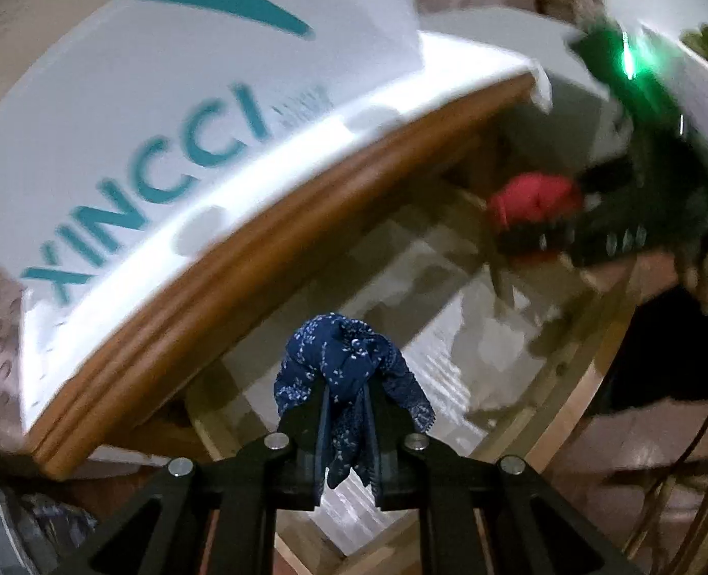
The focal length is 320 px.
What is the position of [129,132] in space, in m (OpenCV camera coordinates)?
(-0.095, -0.067, 0.097)

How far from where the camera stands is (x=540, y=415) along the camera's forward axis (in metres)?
0.190

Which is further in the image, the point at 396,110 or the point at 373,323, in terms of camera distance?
the point at 373,323

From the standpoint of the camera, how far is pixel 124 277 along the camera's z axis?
0.111 meters

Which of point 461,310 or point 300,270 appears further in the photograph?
point 461,310

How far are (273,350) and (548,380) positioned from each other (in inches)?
11.19

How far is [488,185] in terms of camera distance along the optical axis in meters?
0.293

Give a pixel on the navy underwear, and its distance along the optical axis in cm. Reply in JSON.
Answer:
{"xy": [346, 367], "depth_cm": 10.9}

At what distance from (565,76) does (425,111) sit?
258 mm

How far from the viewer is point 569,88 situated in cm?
23.1

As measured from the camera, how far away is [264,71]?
0.379ft

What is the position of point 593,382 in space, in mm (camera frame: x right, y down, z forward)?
(174, 67, 172)

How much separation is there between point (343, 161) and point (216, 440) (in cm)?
25.9

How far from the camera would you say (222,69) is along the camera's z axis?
0.104 meters

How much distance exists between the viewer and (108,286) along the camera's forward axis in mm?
111

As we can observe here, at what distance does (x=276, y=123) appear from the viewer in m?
0.138

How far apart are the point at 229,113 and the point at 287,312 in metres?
0.251

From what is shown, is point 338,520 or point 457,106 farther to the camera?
point 338,520
